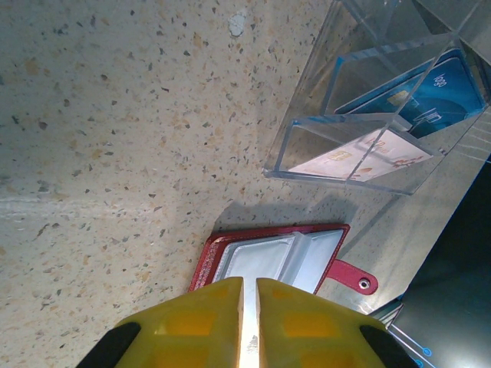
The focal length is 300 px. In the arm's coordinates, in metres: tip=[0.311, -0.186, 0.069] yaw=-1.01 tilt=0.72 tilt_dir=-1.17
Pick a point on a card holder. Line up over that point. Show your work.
Card holder: at (280, 257)
Where the gripper would land: (162, 205)
Gap right in the image ≈ 0.071 m
Gap up in the image ≈ -0.074 m
Image right, in the arm's axes = (cos(yaw), sin(yaw)) = (cos(-1.01), sin(-1.01)) = (0.532, -0.847)
Image up, in the arm's axes = (-sin(yaw), cos(yaw)) = (0.847, 0.532)
Move = gap right × image right + gap up × image up = 0.071 × (0.532, -0.847) + (-0.074) × (0.847, 0.532) = (-0.025, -0.100) m
Target = tip + move = (0.311, -0.186) + (-0.025, -0.100) = (0.286, -0.286) m
Length of the move = √((-0.025)² + (-0.100)²) = 0.103 m
Already lined up (within 0.02 m)? 0.103 ≥ 0.02, so no
